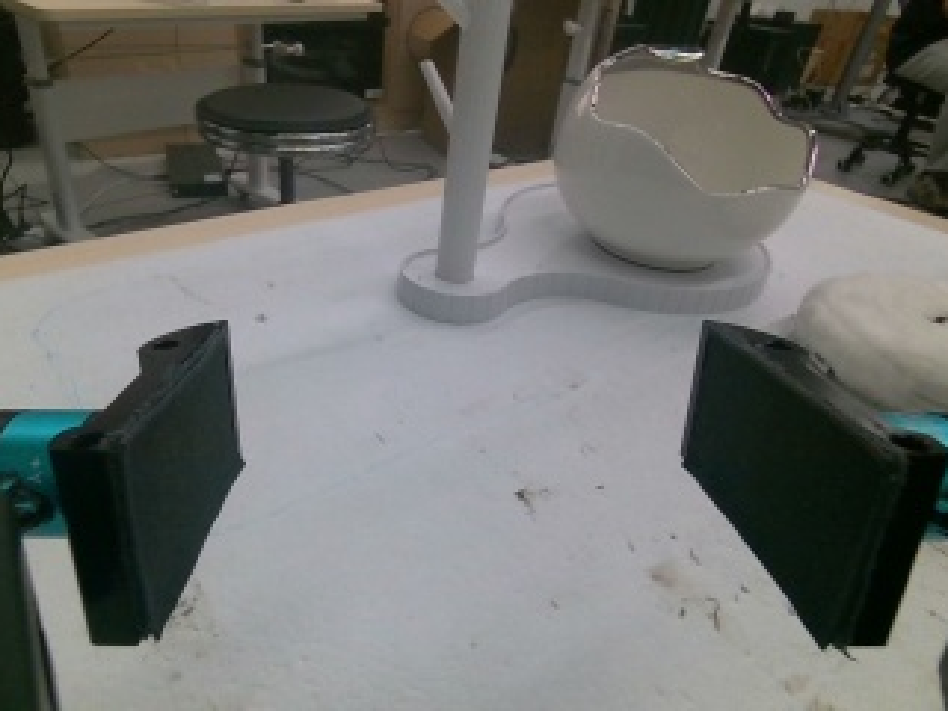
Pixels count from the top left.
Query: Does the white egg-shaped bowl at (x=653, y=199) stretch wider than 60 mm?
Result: yep
